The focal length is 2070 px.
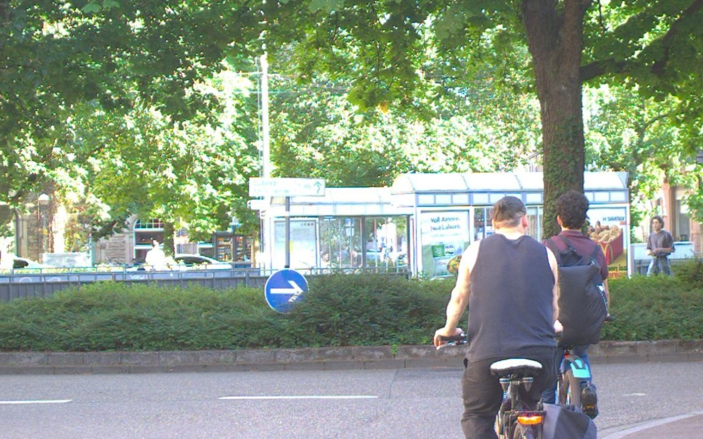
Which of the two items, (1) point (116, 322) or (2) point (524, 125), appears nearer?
(1) point (116, 322)

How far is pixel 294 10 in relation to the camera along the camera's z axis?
28.8 metres

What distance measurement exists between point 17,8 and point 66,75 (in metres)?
1.70

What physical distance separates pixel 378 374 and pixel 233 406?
200 inches

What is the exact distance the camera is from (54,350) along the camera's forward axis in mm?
27169

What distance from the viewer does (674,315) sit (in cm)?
2691

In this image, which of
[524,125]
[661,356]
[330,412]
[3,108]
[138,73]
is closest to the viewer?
[330,412]

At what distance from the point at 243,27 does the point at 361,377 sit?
8.91 meters

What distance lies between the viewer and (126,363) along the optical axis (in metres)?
26.7

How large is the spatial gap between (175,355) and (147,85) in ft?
26.4

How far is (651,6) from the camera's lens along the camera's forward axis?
1318 inches

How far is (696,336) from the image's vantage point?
86.2 feet

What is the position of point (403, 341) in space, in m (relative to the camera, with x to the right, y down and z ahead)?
(0.66, 1.55, 26.46)

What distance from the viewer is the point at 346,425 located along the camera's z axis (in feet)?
54.8

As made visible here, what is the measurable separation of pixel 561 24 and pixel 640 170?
27313mm

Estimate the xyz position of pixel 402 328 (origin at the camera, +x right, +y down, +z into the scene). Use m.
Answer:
(0.65, 1.39, 26.55)

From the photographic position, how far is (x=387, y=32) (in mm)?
30650

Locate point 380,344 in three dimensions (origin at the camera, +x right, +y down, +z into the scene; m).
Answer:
(0.37, 1.60, 26.49)

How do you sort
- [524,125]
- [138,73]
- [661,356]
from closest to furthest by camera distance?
1. [661,356]
2. [138,73]
3. [524,125]

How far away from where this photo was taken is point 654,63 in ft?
97.5

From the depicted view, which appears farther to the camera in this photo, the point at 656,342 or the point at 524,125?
the point at 524,125

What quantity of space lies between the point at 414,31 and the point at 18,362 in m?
7.63

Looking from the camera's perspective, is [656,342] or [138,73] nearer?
[656,342]
